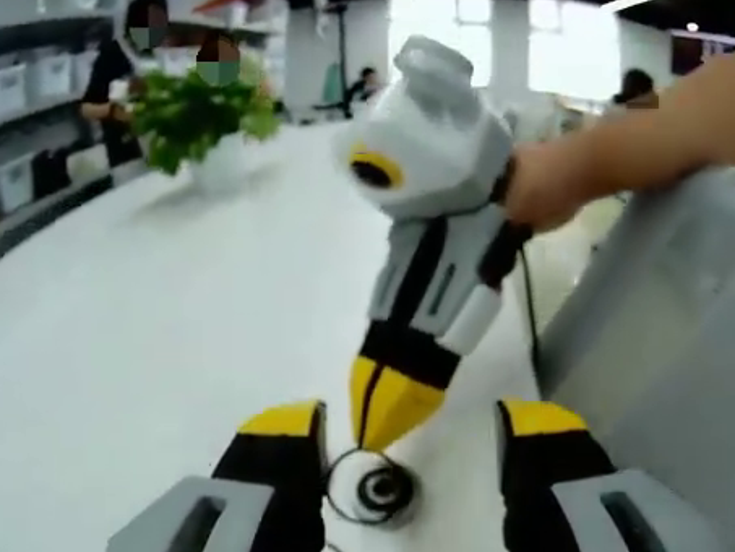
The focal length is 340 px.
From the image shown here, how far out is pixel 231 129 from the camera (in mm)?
653

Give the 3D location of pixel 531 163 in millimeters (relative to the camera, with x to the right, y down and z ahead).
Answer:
(92, -63, 172)

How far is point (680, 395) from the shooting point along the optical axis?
0.135m

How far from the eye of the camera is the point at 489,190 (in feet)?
0.489

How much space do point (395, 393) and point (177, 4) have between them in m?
4.005

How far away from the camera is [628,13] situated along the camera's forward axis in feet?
9.372

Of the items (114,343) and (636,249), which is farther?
(114,343)

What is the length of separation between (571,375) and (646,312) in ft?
0.261

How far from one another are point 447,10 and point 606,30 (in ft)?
8.038

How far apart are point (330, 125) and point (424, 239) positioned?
5.340ft

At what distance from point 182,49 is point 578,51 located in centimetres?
502.3

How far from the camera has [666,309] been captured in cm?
16.4

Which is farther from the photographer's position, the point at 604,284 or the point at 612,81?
the point at 612,81

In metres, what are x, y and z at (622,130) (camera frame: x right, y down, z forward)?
(0.155, -0.086, 0.155)

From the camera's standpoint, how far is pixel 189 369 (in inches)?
10.93

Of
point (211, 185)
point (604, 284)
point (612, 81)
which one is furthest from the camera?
point (612, 81)

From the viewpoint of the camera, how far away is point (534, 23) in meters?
3.473

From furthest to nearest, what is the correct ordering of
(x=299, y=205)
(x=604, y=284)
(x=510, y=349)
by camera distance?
(x=299, y=205)
(x=510, y=349)
(x=604, y=284)

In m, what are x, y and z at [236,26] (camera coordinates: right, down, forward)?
(-1.436, -2.471, 2.663)

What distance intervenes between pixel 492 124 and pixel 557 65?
5.247 m

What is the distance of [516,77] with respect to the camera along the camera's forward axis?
12.913 ft

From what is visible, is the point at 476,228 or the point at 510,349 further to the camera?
the point at 510,349

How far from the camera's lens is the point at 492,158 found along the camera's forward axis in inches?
5.74
